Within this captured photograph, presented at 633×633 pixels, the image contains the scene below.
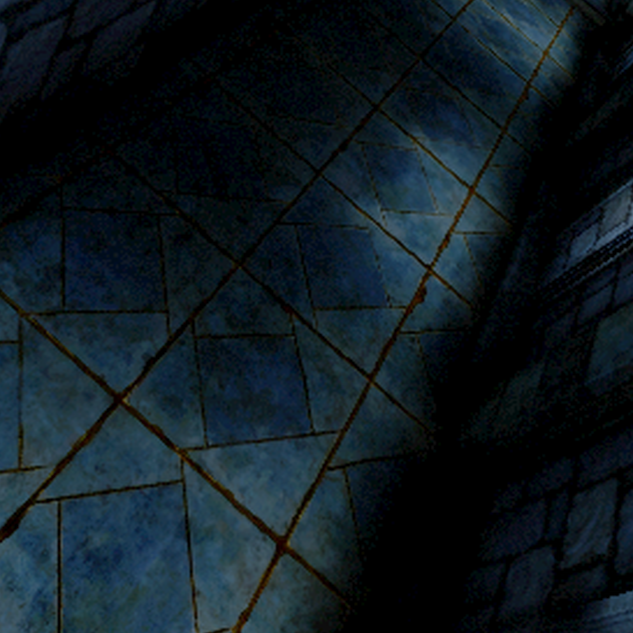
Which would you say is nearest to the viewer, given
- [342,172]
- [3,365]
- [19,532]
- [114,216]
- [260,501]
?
[19,532]

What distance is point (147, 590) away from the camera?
3.50m

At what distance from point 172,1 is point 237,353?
2.17 metres

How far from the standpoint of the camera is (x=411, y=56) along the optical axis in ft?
21.7

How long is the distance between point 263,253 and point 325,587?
1.84m

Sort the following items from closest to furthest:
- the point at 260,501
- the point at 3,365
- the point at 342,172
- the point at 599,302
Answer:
the point at 3,365 → the point at 260,501 → the point at 599,302 → the point at 342,172

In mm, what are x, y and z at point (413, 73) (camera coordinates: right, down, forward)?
(903, -2258, 6514)

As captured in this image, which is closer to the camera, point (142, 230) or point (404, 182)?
point (142, 230)

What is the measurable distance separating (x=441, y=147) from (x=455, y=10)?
7.73ft

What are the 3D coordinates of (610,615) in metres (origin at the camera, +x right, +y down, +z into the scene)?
(1.02, 0.99, 2.85)

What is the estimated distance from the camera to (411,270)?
527cm

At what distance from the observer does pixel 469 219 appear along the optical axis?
5893mm

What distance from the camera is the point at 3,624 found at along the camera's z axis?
3.18 meters

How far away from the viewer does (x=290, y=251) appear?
15.7 ft

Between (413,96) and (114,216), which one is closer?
(114,216)

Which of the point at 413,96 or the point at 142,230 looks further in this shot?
the point at 413,96

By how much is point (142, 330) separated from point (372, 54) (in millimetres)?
3619

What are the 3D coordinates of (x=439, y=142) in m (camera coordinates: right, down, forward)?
(1.06, -1.52, 6.19)

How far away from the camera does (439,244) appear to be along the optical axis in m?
5.55

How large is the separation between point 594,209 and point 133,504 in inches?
154

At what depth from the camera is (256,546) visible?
3.84m

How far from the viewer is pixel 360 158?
18.2 ft

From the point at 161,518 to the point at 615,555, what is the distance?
76.0 inches
